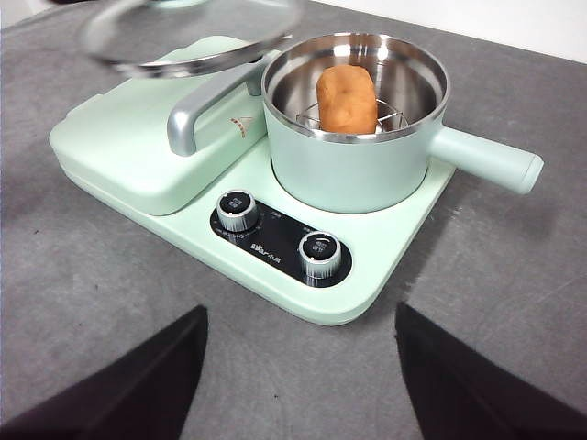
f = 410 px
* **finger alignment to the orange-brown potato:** 0.037 meters to the right, 0.041 meters up.
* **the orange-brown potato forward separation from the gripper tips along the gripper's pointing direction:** 0.250 meters.
